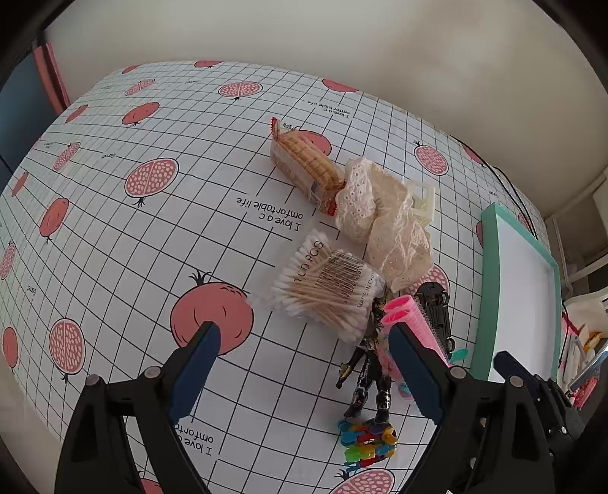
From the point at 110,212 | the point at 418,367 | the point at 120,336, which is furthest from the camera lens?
the point at 110,212

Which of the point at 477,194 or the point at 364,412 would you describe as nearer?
the point at 364,412

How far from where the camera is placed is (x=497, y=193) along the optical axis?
30.3cm

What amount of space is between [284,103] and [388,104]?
0.636 ft

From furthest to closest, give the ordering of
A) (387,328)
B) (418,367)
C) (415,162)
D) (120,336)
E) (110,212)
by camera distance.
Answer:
(415,162) > (110,212) > (120,336) > (387,328) > (418,367)

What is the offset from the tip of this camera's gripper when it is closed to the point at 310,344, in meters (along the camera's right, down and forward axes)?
(0.006, 0.031, 0.047)

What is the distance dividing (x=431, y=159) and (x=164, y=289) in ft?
1.24

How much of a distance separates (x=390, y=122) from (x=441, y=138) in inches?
4.32

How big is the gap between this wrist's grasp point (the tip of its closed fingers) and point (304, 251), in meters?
0.06

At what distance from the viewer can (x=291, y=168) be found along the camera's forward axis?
203 millimetres

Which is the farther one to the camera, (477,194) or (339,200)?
(477,194)

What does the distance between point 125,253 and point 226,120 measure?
0.21m

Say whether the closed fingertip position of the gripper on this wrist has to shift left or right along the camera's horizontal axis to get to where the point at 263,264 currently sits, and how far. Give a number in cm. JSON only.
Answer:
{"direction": "left", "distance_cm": 3.3}

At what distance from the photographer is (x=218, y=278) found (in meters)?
0.19

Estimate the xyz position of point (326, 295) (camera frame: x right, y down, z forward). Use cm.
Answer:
(1.7, 2.4, 16.2)

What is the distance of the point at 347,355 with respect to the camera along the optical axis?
0.18 metres

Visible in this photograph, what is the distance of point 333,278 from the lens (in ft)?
0.54

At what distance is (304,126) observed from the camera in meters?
0.27

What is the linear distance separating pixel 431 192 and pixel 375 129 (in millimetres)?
147

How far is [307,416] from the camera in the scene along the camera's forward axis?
0.510 ft

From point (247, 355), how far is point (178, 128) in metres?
0.29

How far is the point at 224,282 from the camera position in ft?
0.61

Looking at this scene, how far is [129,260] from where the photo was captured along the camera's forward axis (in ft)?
0.58

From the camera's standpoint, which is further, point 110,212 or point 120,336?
point 110,212

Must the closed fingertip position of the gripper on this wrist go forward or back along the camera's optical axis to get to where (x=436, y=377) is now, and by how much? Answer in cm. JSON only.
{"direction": "back", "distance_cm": 6.0}

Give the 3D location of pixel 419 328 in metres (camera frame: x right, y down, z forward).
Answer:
(0.072, 0.041, 0.127)

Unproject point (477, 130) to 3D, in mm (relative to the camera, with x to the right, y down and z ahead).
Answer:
(378, -285, 338)
